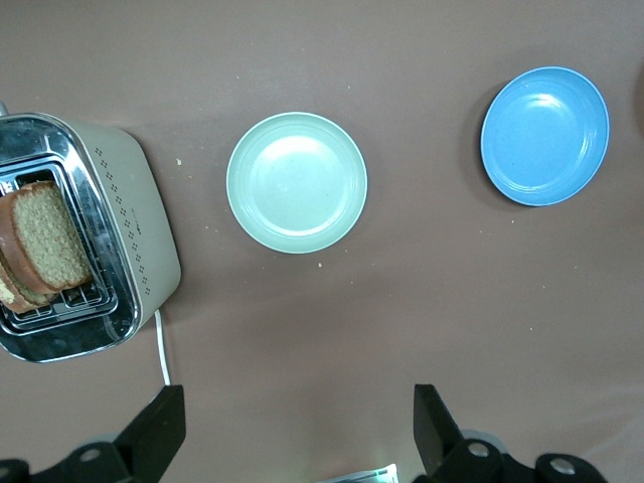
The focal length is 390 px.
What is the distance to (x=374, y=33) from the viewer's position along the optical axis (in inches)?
21.30

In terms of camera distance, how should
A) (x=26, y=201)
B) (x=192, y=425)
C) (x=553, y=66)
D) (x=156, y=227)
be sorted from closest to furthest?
1. (x=26, y=201)
2. (x=156, y=227)
3. (x=553, y=66)
4. (x=192, y=425)

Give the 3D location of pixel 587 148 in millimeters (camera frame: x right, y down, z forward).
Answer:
(399, -148, 589)

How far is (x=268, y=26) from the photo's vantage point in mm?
527

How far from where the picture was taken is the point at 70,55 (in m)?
0.513

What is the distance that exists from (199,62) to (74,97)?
17.5 cm

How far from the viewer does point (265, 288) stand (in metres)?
0.602

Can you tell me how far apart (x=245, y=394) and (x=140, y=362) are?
6.79 inches

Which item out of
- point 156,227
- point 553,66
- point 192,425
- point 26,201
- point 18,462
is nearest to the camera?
point 18,462

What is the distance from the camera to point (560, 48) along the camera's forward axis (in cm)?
56.6

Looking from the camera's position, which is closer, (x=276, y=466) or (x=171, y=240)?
(x=171, y=240)

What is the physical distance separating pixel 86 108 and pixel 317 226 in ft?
1.172

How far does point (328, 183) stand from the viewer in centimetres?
56.9

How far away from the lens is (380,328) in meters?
0.633

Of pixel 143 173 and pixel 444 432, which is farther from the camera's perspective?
pixel 143 173

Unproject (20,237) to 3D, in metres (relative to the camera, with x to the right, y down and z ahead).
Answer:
(-0.270, -0.007, 0.342)

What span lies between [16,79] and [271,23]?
34.6cm

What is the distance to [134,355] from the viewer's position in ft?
1.986

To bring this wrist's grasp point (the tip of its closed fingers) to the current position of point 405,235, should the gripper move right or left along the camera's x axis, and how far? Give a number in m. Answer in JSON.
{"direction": "right", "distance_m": 0.134}

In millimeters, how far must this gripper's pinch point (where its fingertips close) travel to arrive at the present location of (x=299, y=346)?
475

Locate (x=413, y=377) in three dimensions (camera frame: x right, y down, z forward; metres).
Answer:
(0.148, 0.223, 0.657)

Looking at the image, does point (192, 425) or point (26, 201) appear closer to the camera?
point (26, 201)

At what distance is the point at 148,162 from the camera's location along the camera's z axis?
549 millimetres

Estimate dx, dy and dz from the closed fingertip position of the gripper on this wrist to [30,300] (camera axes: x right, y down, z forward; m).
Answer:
(-0.270, -0.010, 0.204)

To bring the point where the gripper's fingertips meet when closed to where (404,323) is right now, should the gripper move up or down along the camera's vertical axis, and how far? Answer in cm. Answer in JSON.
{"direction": "down", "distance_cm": 6.4}

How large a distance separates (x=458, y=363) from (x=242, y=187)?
45.7cm

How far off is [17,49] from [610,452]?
1.154 meters
